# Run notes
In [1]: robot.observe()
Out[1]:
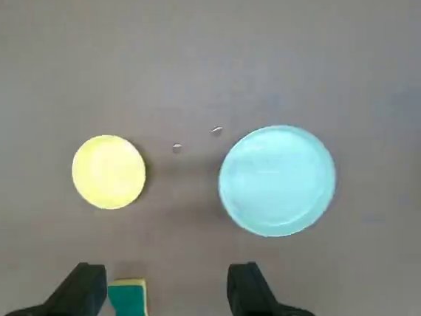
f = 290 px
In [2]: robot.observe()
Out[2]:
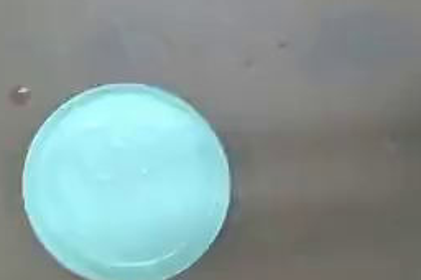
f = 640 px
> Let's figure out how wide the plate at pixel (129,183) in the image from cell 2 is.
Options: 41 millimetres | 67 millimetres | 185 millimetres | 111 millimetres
185 millimetres
